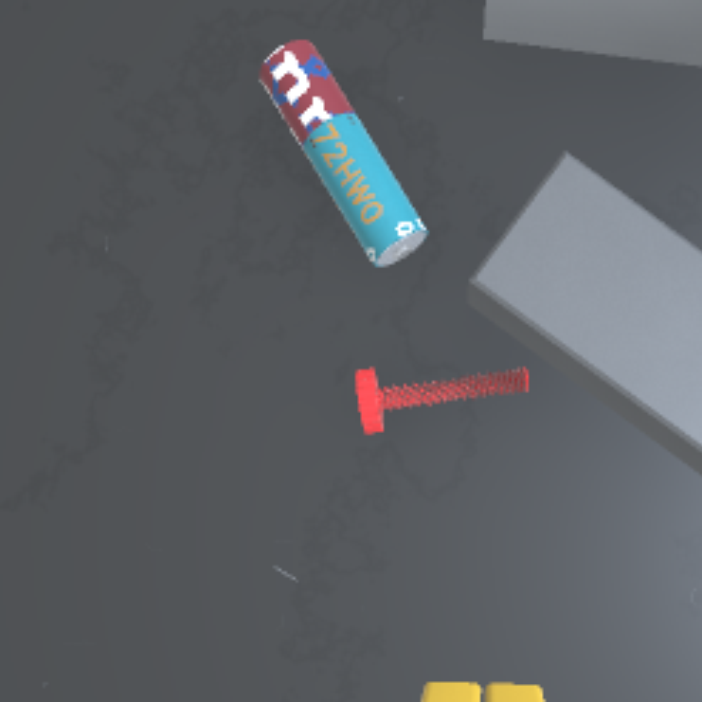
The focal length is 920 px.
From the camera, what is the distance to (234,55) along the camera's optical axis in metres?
0.235

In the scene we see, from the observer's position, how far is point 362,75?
0.231 meters

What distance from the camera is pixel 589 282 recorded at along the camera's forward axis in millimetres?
194

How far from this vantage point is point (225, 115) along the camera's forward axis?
23.3cm

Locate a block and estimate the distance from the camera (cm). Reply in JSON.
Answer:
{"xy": [669, 339], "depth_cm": 19.0}

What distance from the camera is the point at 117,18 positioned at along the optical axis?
9.45 inches

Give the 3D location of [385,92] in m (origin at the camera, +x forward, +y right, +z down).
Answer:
(0.230, 0.009, -0.059)

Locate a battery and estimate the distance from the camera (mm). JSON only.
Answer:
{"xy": [342, 152], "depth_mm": 213}

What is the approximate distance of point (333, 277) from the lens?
223mm

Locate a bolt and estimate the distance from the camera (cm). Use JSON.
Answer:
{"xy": [430, 393], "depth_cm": 20.5}

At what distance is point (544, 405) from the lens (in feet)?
0.694

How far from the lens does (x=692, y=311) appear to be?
0.191 m
